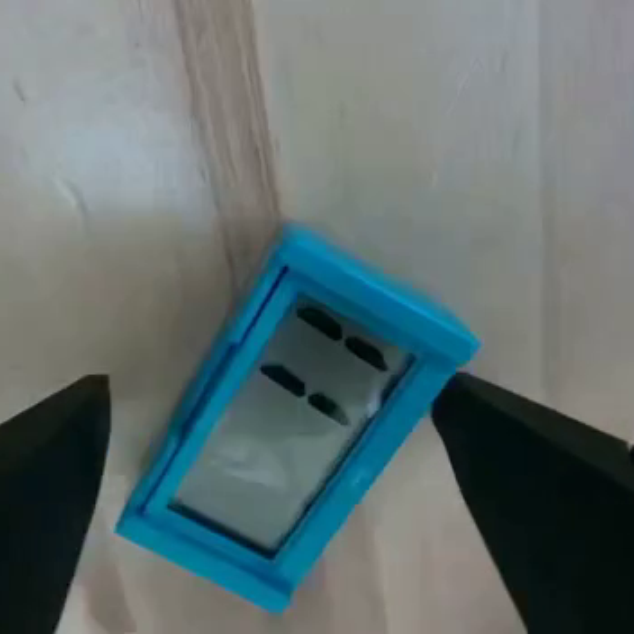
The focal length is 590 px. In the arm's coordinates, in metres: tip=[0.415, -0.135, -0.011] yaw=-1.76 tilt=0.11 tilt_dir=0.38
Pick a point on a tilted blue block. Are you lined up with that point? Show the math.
Tilted blue block: at (290, 420)
Where the gripper would land: (296, 408)
Error right in the image ≈ -0.001 m
Error up in the image ≈ 0.004 m
Image right, in the arm's axes = (cos(yaw), sin(yaw)) = (cos(-1.76), sin(-1.76)) = (-0.188, -0.982)
Image up, in the arm's axes = (-sin(yaw), cos(yaw)) = (0.982, -0.188)
Move = error right × image right + error up × image up = -0.001 × (-0.188, -0.982) + 0.004 × (0.982, -0.188) = (0.004, 0.000) m
New position = tip + move = (0.415, -0.135) + (0.004, 0.000) = (0.419, -0.135) m
Distance to move = √(0.004² + 0.000²) = 0.004 m
Lined up (within 0.02 m)? 0.004 < 0.02, so yes
